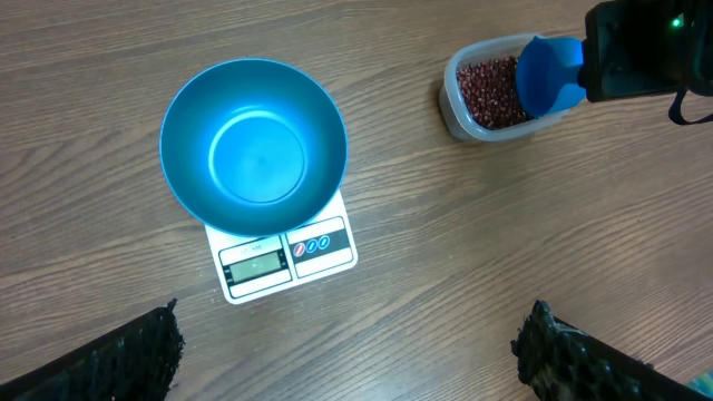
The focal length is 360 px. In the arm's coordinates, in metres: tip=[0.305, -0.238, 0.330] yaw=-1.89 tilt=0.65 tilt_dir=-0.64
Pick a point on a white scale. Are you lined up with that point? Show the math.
White scale: pixel (283, 255)
Where the gripper would land if lowered vertically: (290, 273)
Offset right in the image ≈ -0.009 m
Offset up in the image ≈ 0.020 m
Image right, in the arm's axes = (cos(yaw), sin(yaw)) = (cos(-1.89), sin(-1.89)) = (-0.314, -0.949)
Image up, in the arm's axes = (-sin(yaw), cos(yaw)) = (0.949, -0.314)
Move = offset right · image right + offset up · image up = -0.009 · (-0.314, -0.949) + 0.020 · (0.949, -0.314) = (0.022, 0.002) m
New position = tip + move = (0.305, -0.238) + (0.022, 0.002) = (0.327, -0.236) m
Length of the move = √(0.022² + 0.002²) = 0.022 m
Lined up (within 0.02 m)? 0.022 ≥ 0.02, so no
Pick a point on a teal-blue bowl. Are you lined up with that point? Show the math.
Teal-blue bowl: pixel (253, 145)
Where the gripper would land if lowered vertically: (290, 273)
Offset right in the image ≈ -0.047 m
Offset up in the image ≈ 0.138 m
Image right, in the arm's axes = (cos(yaw), sin(yaw)) = (cos(-1.89), sin(-1.89)) = (-0.314, -0.949)
Image up, in the arm's axes = (-sin(yaw), cos(yaw)) = (0.949, -0.314)
Move = offset right · image right + offset up · image up = -0.047 · (-0.314, -0.949) + 0.138 · (0.949, -0.314) = (0.146, 0.001) m
New position = tip + move = (0.305, -0.238) + (0.146, 0.001) = (0.451, -0.237) m
Length of the move = √(0.146² + 0.001²) = 0.146 m
Lined up (within 0.02 m)? 0.146 ≥ 0.02, so no
